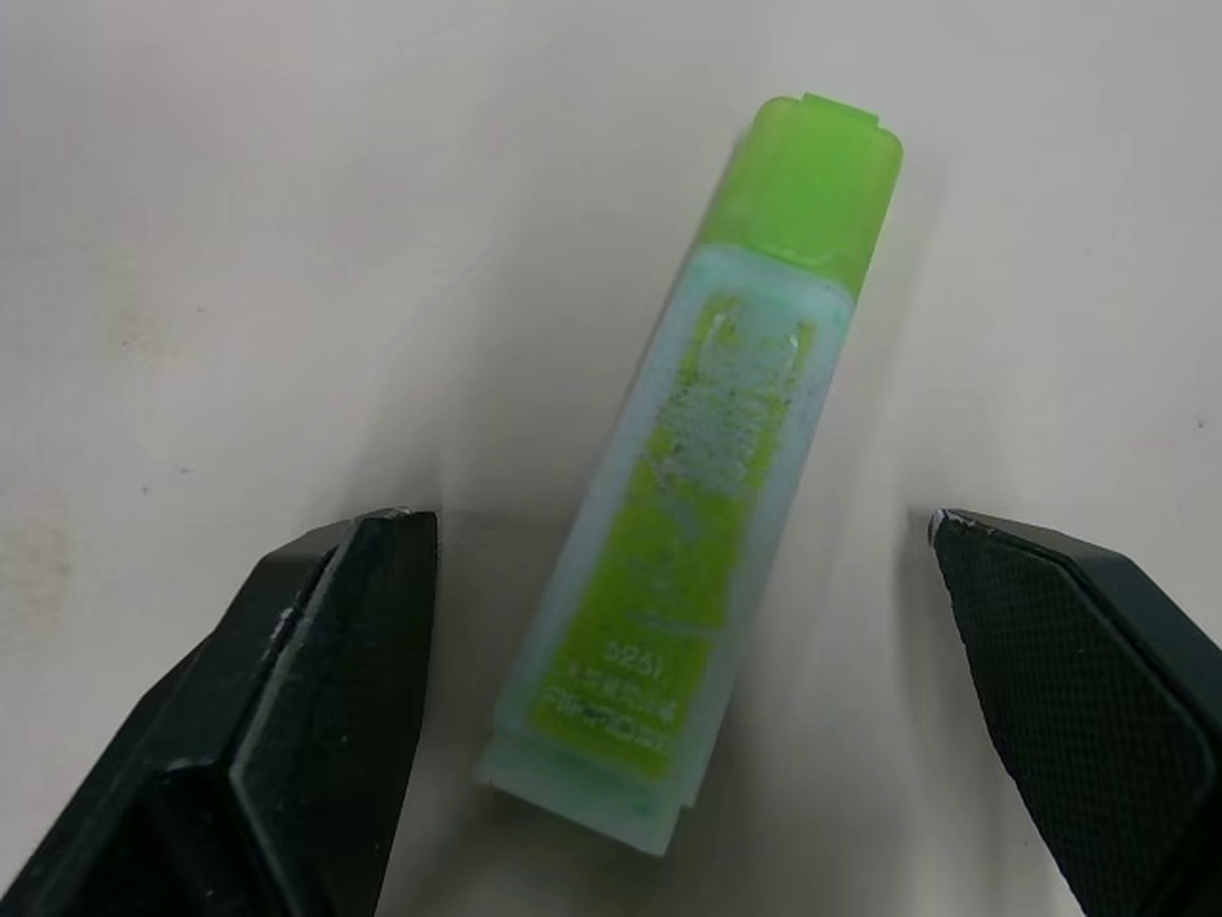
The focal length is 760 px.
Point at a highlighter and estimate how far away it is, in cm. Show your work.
Location: (745, 383)
Edges: (615, 432), (793, 495)
Apparent size = sqrt((793 - 615)**2 + (495 - 432)**2) = 189 px
Actual size ~ 2.3 cm
Depth = focal length * actual size / apparent size = 760 * 2.3 / 189 = 9.2 cm
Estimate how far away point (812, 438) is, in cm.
9.6
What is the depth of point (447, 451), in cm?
10.2
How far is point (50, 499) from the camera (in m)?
0.098
